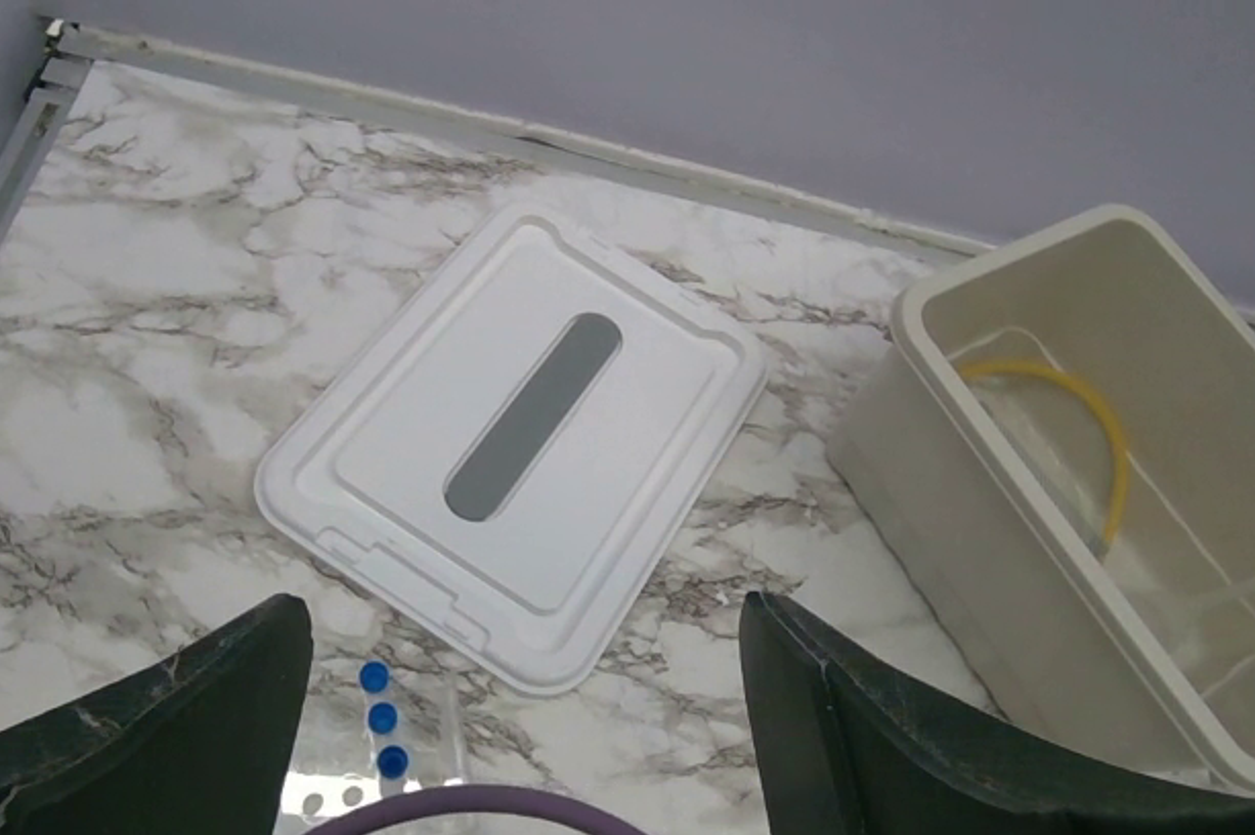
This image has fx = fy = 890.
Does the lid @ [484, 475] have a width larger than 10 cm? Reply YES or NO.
YES.
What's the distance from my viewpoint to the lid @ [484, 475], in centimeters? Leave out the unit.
51.2
